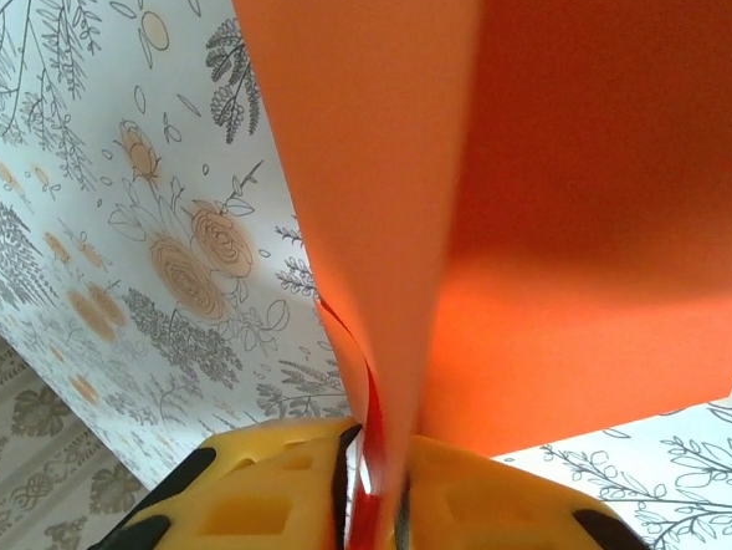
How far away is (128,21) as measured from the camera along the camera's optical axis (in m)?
0.122

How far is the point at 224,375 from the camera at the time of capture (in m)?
0.228

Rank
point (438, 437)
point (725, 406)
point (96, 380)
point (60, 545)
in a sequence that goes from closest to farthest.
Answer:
point (725, 406) < point (438, 437) < point (96, 380) < point (60, 545)

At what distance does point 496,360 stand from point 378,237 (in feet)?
0.125

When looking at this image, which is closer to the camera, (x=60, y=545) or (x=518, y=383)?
(x=518, y=383)

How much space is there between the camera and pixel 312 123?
0.106 m

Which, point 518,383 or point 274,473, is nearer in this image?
point 274,473

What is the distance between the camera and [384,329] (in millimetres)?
123

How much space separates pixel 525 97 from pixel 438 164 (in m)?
0.020

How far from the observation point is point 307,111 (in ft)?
0.344

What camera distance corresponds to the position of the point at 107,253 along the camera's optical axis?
22.2 cm

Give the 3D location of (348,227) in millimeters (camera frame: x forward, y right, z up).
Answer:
(116, -4, 11)

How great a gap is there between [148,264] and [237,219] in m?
0.078

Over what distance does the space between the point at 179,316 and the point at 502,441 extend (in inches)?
6.00

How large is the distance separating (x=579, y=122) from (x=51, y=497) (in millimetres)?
735

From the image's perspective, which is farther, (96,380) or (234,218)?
(96,380)

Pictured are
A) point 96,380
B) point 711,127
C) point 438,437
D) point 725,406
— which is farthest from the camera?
point 96,380

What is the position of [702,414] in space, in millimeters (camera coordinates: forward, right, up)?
(96, 67, -28)

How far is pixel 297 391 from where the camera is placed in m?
0.194

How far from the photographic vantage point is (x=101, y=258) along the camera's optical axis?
0.756ft

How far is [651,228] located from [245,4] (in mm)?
88

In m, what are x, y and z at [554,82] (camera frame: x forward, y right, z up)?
(0.073, 0.029, 0.029)

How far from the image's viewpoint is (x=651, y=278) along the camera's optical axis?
0.271 feet
